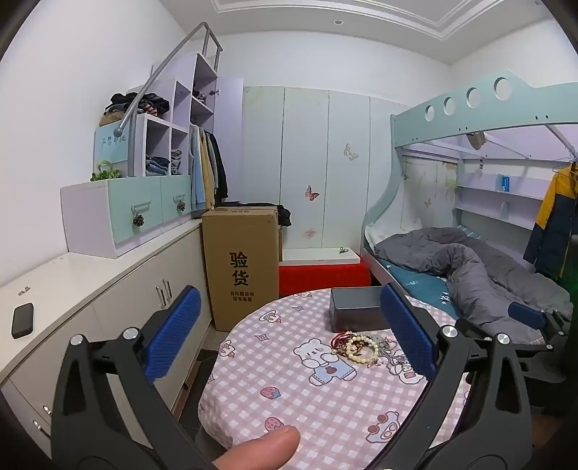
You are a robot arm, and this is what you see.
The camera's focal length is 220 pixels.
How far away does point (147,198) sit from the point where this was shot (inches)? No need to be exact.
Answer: 33 inches
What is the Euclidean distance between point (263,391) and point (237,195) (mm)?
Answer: 1657 millimeters
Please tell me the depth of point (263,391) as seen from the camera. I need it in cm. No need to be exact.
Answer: 28 centimeters
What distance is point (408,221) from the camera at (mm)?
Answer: 1985 millimeters
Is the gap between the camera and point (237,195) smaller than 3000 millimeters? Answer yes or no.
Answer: yes
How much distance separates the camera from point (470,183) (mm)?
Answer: 1722 millimeters
